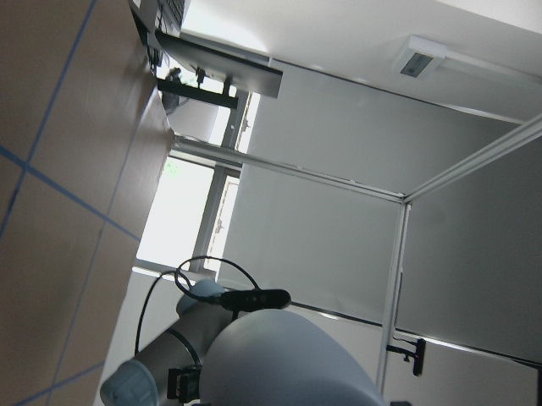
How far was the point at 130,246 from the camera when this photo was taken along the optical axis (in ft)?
3.361

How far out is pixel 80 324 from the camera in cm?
81.6

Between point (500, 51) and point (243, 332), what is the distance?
2.413m

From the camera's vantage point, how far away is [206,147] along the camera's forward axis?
190.8cm

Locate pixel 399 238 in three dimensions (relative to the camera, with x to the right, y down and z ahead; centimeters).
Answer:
(64.3, 17.2, 197.0)

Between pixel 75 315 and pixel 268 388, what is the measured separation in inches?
26.90

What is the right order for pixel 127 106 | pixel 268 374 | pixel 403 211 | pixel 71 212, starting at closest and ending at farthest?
pixel 268 374 < pixel 71 212 < pixel 127 106 < pixel 403 211

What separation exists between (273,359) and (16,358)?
574mm

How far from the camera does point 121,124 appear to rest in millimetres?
852

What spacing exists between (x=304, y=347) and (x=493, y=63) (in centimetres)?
248.8

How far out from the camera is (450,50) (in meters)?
2.184

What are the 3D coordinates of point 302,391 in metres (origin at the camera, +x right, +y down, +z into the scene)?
(0.020, 0.117, 0.246)

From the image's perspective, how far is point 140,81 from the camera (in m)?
0.903

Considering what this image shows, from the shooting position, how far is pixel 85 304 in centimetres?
83.0

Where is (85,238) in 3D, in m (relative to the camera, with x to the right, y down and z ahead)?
(-0.369, 0.066, 0.781)

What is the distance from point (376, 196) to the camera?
2.024 m

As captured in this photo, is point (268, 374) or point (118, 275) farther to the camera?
point (118, 275)

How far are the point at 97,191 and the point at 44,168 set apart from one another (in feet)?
0.655

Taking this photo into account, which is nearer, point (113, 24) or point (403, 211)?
point (113, 24)

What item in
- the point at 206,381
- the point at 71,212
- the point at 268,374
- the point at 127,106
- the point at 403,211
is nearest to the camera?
the point at 268,374

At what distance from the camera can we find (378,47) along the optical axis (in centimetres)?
227.2

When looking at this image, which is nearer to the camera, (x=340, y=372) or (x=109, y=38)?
(x=340, y=372)

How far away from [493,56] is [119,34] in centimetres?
214.6
